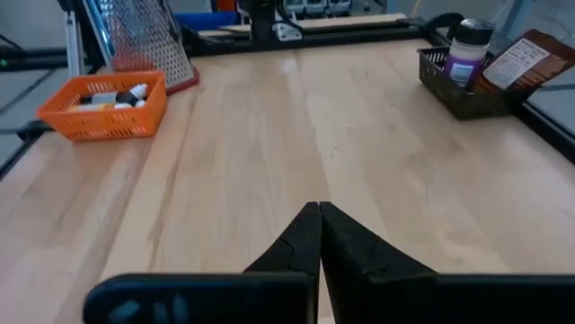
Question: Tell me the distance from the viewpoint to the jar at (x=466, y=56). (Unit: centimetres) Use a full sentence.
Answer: In camera coordinates, the jar at (x=466, y=56) has a depth of 42.9cm.

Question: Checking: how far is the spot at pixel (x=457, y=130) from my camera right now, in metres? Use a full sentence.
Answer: The estimated depth of the spot at pixel (x=457, y=130) from the camera is 0.409m.

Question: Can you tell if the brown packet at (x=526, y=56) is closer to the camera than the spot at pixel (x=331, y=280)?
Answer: Nope.

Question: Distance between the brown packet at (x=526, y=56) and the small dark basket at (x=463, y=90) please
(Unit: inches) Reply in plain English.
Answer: Straight-line distance, the brown packet at (x=526, y=56) to the small dark basket at (x=463, y=90): 3.0in.

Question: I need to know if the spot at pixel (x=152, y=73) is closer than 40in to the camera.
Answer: Yep.

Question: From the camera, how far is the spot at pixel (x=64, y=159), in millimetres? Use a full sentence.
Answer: The spot at pixel (x=64, y=159) appears at a camera distance of 401mm.

